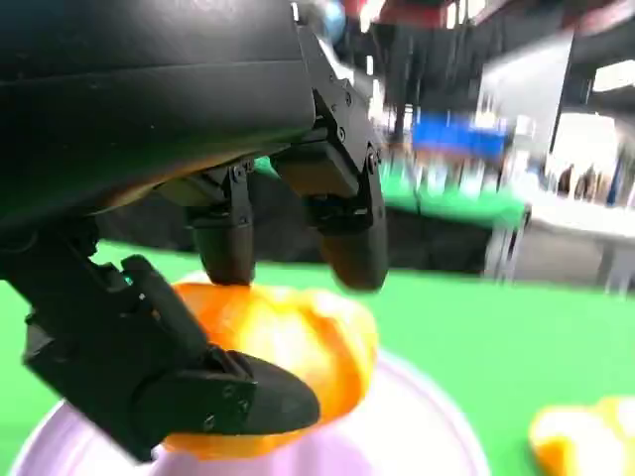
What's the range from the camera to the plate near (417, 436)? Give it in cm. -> 21.0
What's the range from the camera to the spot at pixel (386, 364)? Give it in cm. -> 25.1
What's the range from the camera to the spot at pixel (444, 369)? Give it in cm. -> 30.0
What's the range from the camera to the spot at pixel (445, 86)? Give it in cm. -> 235.5
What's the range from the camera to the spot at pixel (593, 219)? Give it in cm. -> 102.1
